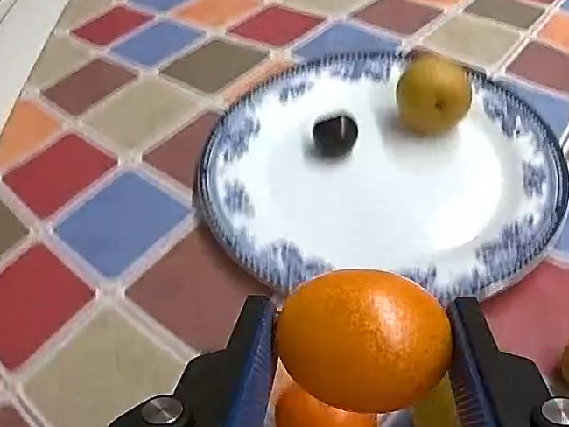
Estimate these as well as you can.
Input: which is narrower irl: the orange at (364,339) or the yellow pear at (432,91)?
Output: orange
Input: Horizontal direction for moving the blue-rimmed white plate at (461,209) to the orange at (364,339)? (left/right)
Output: left
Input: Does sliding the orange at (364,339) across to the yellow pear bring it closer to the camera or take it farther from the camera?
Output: farther
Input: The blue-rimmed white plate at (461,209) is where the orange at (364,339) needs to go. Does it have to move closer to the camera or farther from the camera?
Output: farther
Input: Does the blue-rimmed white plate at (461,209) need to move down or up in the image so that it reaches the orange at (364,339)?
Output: down
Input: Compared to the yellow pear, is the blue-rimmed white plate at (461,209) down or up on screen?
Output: down
